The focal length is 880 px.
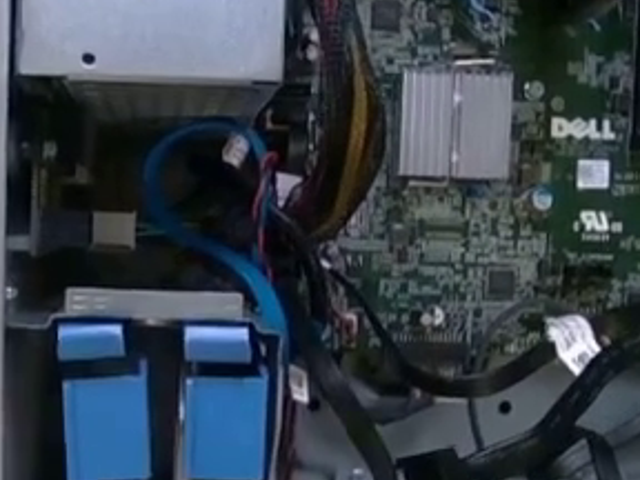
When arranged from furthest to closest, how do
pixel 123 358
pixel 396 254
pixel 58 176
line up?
pixel 396 254 > pixel 58 176 > pixel 123 358

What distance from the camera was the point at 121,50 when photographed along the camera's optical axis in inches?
7.93

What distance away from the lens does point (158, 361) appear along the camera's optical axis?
22.0cm

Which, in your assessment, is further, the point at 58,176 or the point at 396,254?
the point at 396,254

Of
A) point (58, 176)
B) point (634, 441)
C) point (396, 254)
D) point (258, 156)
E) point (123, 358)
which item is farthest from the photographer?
point (634, 441)

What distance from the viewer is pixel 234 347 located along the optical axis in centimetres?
21.2

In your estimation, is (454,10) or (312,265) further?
(454,10)

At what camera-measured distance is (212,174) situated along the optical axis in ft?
0.94

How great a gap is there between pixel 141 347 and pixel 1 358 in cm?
3.7

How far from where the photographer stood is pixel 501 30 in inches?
14.44

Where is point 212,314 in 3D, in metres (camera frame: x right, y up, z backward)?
(-0.027, -0.018, -0.216)

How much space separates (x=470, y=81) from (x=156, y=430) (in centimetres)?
19.9

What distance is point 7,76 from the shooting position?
193 mm

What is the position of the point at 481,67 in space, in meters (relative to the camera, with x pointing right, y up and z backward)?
(0.062, 0.067, -0.364)

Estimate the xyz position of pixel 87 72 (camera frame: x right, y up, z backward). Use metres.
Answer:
(-0.054, 0.039, -0.200)

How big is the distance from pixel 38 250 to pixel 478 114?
0.650ft

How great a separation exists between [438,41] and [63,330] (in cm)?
21.4

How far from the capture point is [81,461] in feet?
0.69

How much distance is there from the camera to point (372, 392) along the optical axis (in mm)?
359

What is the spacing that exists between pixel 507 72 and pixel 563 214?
0.201 feet

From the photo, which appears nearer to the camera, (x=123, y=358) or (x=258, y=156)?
(x=123, y=358)

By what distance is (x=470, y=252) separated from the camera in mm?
367

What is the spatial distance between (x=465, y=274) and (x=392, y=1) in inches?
4.41
